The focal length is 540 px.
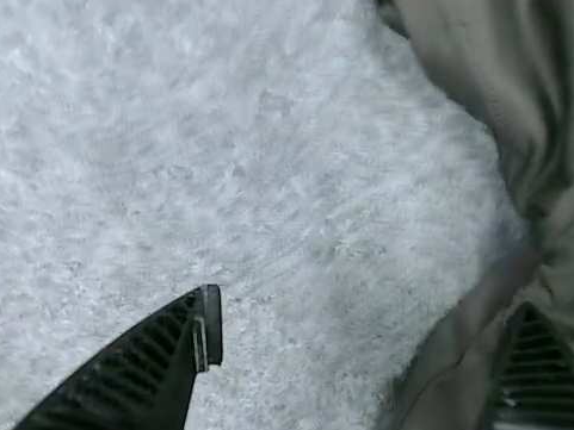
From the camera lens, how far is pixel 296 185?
206mm

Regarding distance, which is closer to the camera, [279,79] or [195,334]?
[195,334]

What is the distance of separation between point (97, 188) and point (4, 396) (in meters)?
0.09

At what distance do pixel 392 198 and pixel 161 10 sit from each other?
110mm

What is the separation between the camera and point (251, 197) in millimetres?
204

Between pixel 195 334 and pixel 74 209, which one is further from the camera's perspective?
pixel 74 209

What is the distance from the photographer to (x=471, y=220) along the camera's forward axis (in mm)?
214

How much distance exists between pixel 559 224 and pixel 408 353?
72 mm

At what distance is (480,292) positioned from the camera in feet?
0.70

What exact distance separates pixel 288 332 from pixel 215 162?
2.85 inches

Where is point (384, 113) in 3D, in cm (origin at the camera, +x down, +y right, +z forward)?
(-3.8, 3.6, 20.5)

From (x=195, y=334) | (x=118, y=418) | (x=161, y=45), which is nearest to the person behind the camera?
(x=118, y=418)

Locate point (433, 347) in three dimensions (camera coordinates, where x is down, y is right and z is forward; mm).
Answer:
(51, 56, 214)

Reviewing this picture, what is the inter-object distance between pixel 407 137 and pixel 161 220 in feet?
0.32

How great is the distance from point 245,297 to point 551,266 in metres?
0.11

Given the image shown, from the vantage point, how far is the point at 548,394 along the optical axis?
0.314ft

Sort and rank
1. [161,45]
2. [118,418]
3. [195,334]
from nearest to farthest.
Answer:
[118,418] < [195,334] < [161,45]

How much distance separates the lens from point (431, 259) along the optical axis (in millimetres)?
215

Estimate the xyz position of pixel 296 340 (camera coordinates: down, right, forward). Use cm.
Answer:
(4.9, 0.4, 21.4)

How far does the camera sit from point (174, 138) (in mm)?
199

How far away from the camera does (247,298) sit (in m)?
0.21

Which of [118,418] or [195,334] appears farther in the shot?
[195,334]

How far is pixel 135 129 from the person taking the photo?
0.646 ft
